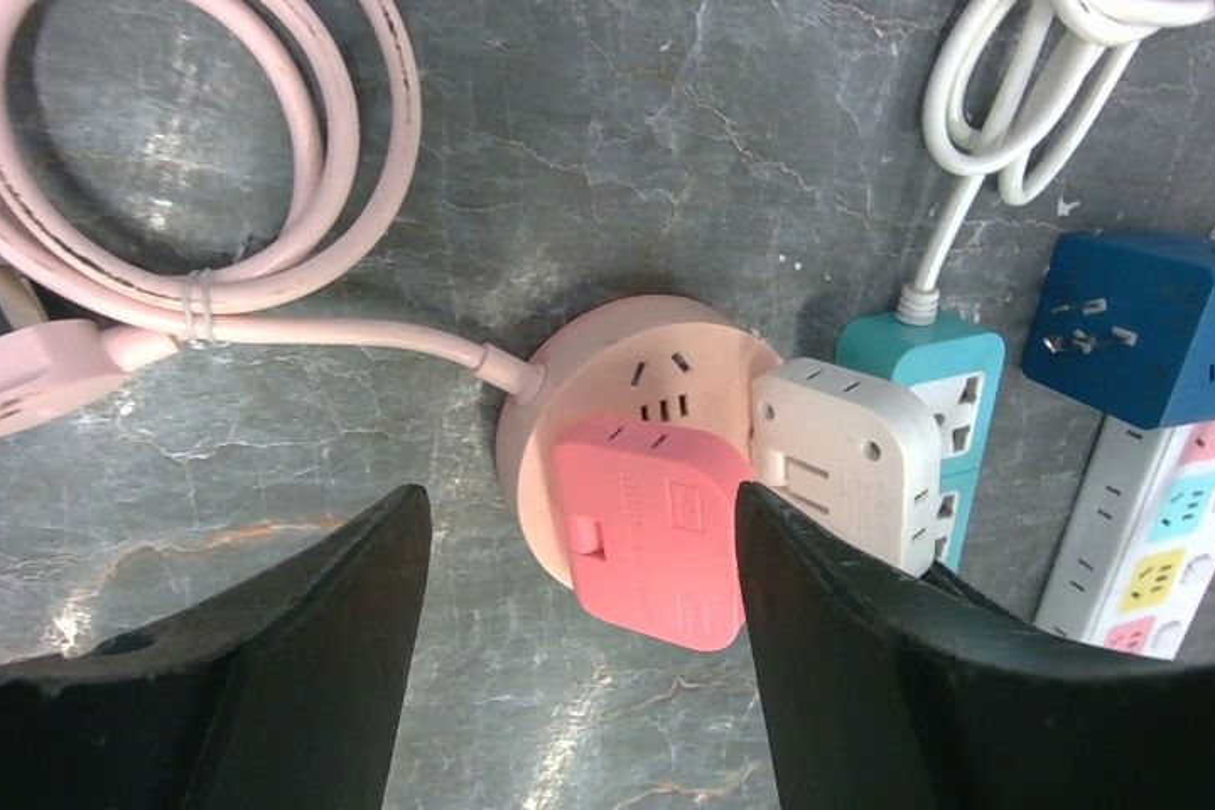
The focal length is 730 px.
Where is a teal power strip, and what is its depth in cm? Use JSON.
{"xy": [942, 358], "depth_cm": 24.6}
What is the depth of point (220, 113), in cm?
17.8
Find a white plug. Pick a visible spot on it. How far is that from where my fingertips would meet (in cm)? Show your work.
Where the fingertips would meet: pixel (579, 499), depth ≈ 14.9 cm
White plug: pixel (847, 431), depth ≈ 19.3 cm
Forward = object depth − fingertip depth = 19.3 − 14.9 = 4.4 cm
Right of the fingertips ≈ 7.1 cm
Down from the fingertips ≈ -1.2 cm
Straight-line distance = √(forward² + right² + down²) = √(4.4² + 7.1² + (-1.2)²) = 8.4 cm
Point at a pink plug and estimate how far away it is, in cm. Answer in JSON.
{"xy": [648, 476], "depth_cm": 18.4}
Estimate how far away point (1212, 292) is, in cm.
23.4
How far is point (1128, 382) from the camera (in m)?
0.26
